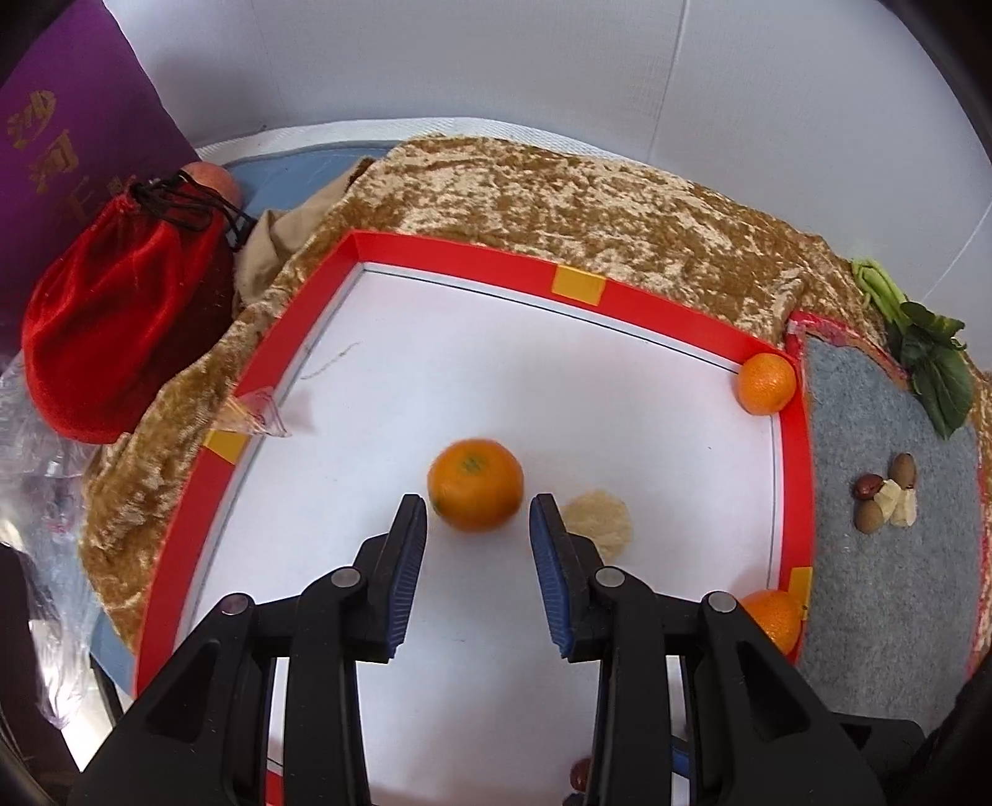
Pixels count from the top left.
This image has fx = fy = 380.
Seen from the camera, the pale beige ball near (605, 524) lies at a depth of 0.129 meters.
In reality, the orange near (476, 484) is 0.033 meters wide.
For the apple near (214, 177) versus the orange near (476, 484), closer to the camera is the orange.
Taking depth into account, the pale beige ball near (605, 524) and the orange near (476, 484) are 0.050 meters apart.
